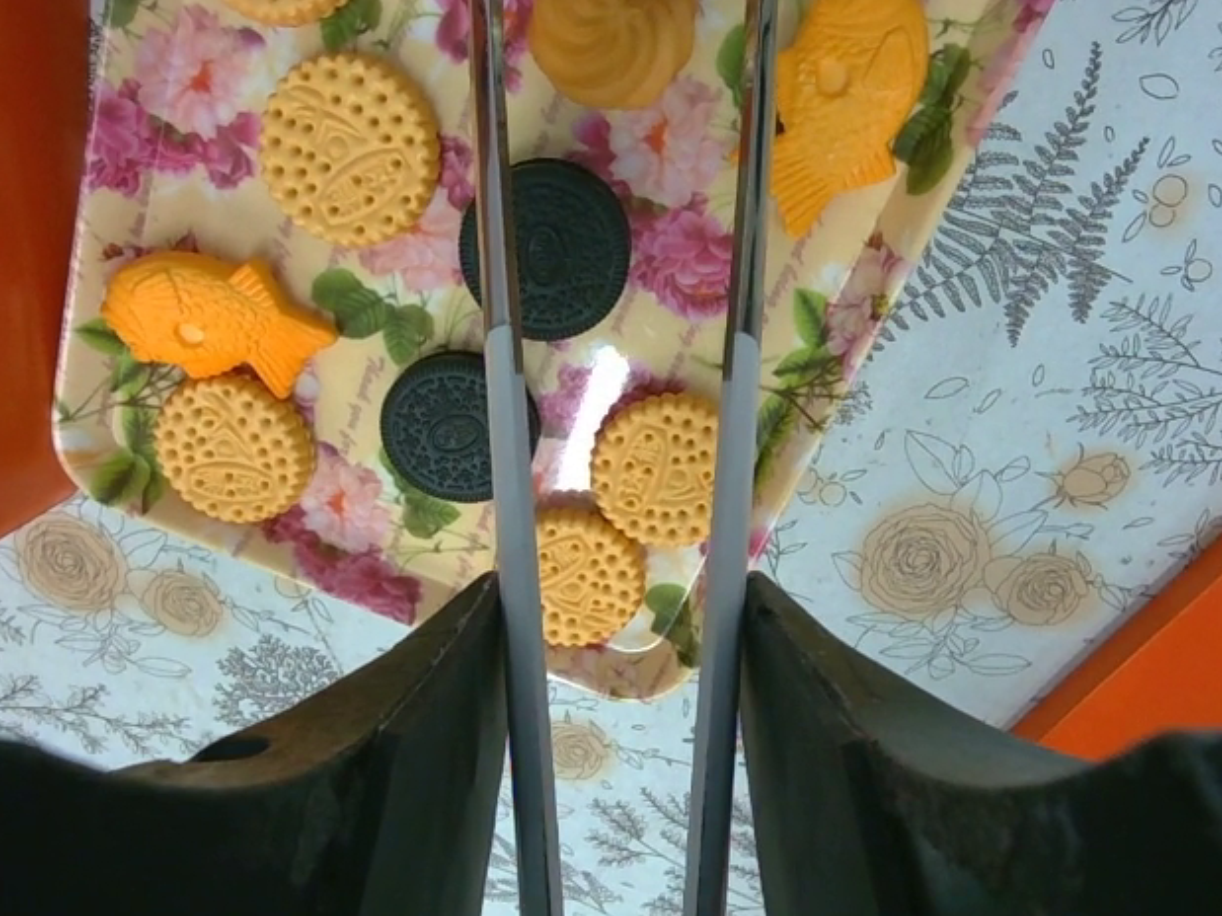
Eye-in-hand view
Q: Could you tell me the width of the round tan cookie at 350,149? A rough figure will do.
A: About 2 inches across.
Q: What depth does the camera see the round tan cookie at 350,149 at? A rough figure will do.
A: It's roughly 9 inches from the lens.
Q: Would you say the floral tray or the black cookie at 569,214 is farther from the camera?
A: The floral tray, by depth.
